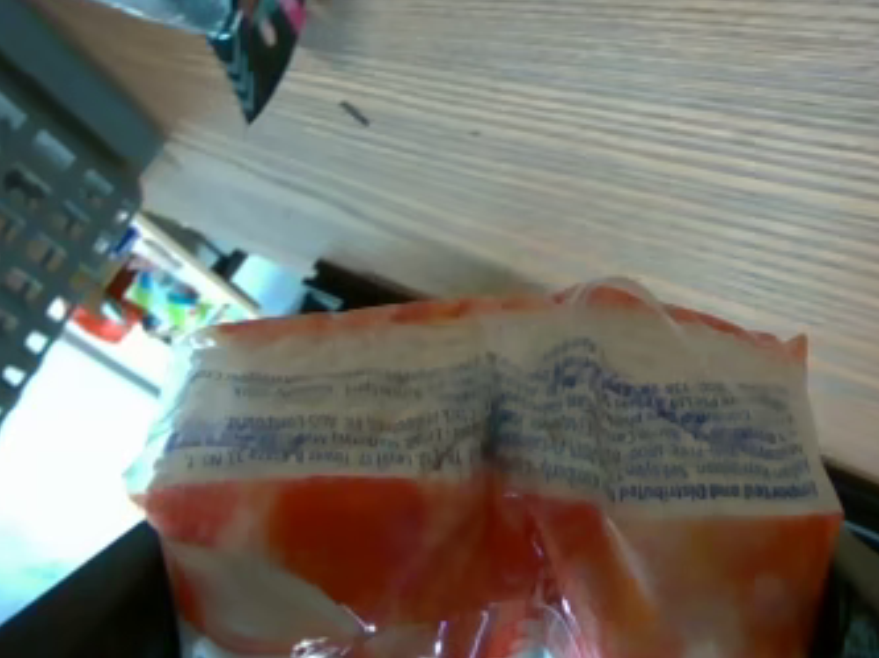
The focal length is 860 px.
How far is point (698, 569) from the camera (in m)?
0.069
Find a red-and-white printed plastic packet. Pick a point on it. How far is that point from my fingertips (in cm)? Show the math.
Where the fingertips would meet: pixel (491, 520), depth ≈ 9.5 cm
Red-and-white printed plastic packet: pixel (492, 487), depth ≈ 7.2 cm
Forward = object depth - fingertip depth = 7.2 - 9.5 = -2.3 cm
Right of the fingertips ≈ 0.0 cm
Down from the fingertips ≈ -1.1 cm
Straight-line distance = √(forward² + right² + down²) = √((-2.3)² + 0.0² + (-1.1)²) = 2.5 cm
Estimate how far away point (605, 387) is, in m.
0.077
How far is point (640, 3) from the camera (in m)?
0.175
